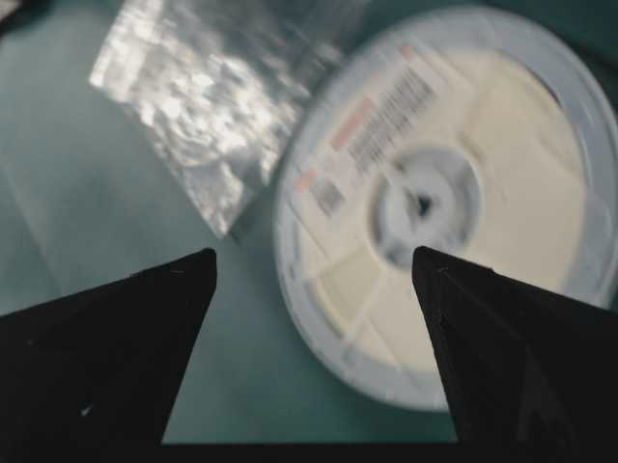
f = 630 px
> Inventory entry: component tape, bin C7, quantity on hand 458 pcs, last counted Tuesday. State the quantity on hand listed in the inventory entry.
458 pcs
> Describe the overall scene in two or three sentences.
A round, pale reel with printed labels on it lies on a dark teal surface, beside a shiny, crinkled piece of clear or silvery packaging. Two dark gripper fingers reach in from the lower corners. The view is somewhat blurry.
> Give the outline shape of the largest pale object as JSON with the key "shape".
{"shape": "circle"}
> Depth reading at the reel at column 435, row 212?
28.7 centimeters.
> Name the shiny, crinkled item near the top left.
A plastic bag or wrapper
